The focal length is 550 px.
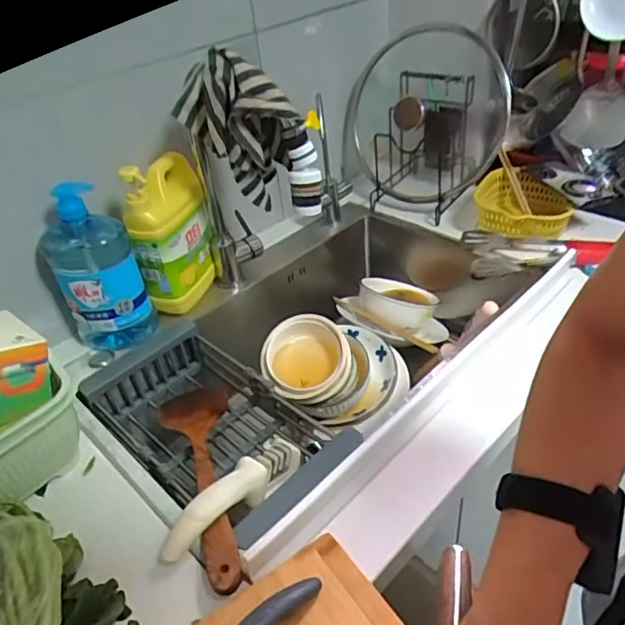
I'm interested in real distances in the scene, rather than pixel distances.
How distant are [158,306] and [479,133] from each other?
697mm

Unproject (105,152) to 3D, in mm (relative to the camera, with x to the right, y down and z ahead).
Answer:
(-391, -301, 1034)

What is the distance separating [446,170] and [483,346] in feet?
1.552

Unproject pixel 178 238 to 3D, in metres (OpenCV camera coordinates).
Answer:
(-0.194, -0.107, 0.791)

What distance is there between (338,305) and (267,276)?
144 mm

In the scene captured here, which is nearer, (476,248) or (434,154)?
(476,248)

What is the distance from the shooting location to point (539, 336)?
795 millimetres

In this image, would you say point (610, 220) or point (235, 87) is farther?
point (610, 220)

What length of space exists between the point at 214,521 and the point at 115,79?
632 millimetres

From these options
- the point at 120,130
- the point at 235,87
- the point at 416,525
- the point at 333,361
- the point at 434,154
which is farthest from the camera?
the point at 434,154

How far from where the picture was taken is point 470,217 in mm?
1047

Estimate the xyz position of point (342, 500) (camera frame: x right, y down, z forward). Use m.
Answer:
(0.031, 0.197, 0.575)

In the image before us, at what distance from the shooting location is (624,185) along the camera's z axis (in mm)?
950

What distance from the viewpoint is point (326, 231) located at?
3.329ft

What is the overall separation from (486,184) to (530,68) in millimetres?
204

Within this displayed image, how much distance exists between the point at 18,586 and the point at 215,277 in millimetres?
540

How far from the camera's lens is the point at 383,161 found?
1041mm

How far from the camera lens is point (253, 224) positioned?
100.1 centimetres

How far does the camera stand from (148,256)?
2.563ft

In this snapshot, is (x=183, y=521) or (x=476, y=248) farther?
(x=476, y=248)

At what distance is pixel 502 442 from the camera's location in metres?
0.652

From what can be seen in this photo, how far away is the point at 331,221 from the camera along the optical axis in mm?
1017

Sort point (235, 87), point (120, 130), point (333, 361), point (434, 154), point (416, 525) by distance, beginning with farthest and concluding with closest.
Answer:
point (434, 154) > point (120, 130) > point (333, 361) > point (235, 87) > point (416, 525)
